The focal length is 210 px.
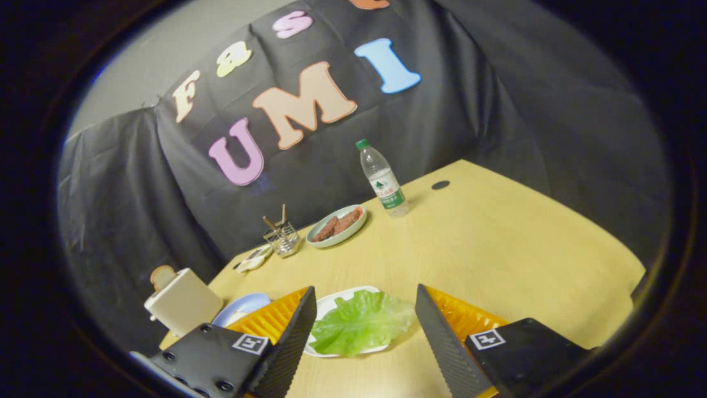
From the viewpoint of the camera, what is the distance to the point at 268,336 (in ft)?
0.245

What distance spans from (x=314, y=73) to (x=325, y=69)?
5.2 centimetres

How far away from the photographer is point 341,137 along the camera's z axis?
0.818 meters

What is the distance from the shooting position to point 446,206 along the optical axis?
0.434 meters

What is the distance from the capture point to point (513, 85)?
1.770 ft

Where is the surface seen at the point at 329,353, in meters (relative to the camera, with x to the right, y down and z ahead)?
(-0.035, 0.216, 0.189)

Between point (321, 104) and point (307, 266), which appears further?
point (321, 104)

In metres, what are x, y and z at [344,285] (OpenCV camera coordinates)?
(-0.019, 0.180, 0.354)

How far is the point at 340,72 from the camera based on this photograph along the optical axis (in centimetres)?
72.1

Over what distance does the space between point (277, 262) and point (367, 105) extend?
29.41 inches

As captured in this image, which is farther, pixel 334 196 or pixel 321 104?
pixel 334 196

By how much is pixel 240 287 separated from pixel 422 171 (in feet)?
2.754

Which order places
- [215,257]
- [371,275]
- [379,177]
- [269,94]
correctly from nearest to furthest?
[371,275] < [379,177] < [269,94] < [215,257]

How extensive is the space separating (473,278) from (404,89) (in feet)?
2.604

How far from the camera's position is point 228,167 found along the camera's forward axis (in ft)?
3.005

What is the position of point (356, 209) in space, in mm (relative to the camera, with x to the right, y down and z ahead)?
(9, 38, 649)

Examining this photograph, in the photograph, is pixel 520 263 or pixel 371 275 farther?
pixel 371 275

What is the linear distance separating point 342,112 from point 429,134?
359 millimetres

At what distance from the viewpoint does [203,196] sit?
95.3 centimetres

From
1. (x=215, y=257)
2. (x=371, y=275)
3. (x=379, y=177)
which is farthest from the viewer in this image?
(x=215, y=257)

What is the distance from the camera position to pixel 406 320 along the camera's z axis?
0.662ft

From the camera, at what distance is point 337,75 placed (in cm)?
72.8

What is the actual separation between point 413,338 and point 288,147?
34.33 inches
